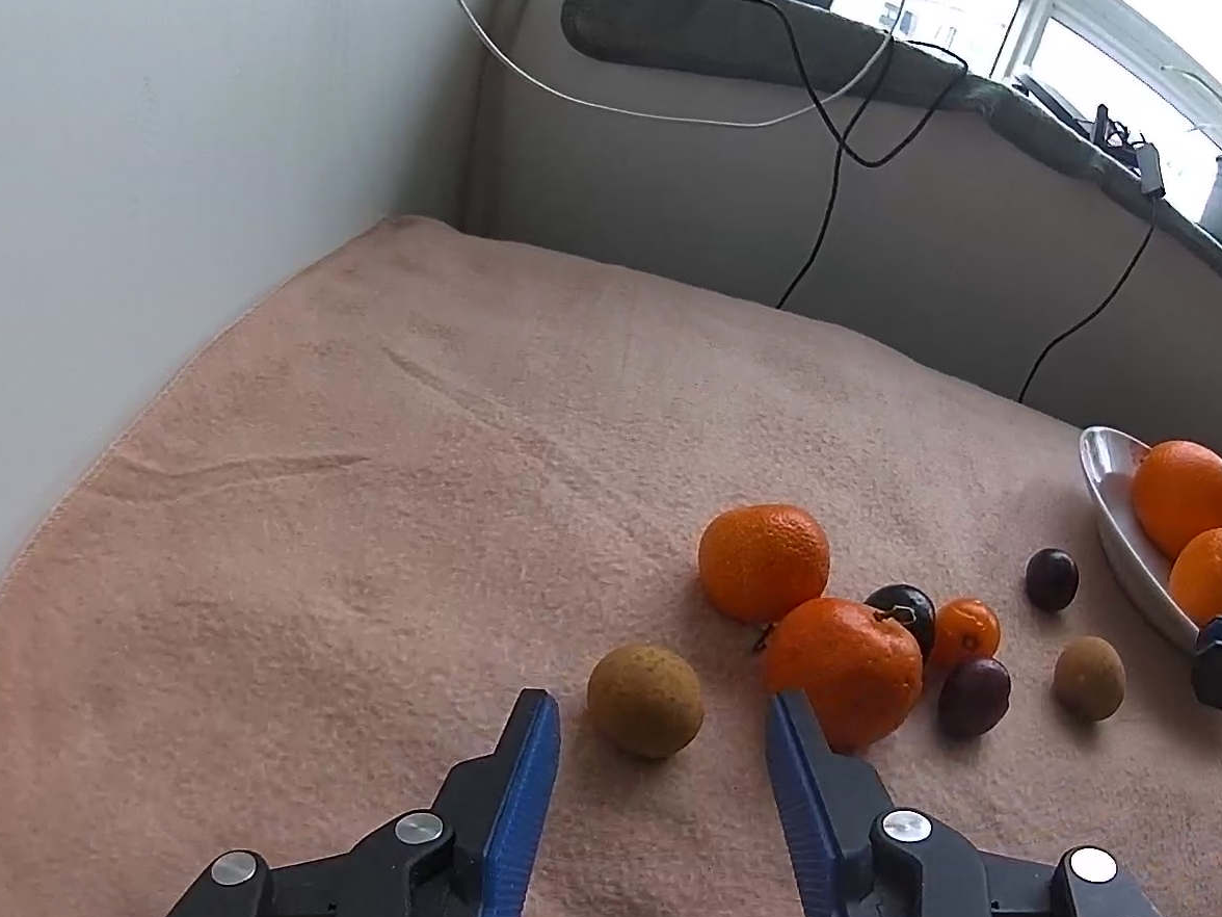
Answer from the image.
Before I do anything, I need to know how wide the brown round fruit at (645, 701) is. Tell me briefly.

Something like 1.0 inches.

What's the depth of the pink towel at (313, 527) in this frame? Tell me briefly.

The depth is 6.4 inches.

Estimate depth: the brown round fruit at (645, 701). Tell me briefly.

Roughly 5.2 inches.

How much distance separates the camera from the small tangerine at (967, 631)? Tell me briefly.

The depth is 7.0 inches.

